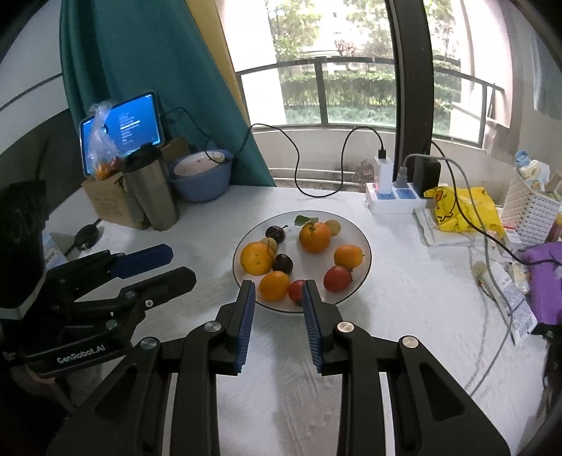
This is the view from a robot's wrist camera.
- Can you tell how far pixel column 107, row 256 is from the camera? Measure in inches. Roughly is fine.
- Pixel column 107, row 256 appears at a camera distance of 6 in.
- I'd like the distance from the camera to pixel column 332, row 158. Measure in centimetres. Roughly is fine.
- The distance between the lens and pixel column 332, row 158 is 181 cm.
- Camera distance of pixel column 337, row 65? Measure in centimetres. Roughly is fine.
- From where the picture was taken, pixel column 337, row 65 is about 134 cm away.
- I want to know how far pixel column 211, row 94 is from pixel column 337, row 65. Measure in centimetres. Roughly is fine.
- Pixel column 337, row 65 lies at a distance from pixel column 211, row 94 of about 157 cm.
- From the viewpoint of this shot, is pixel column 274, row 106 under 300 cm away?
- Yes.
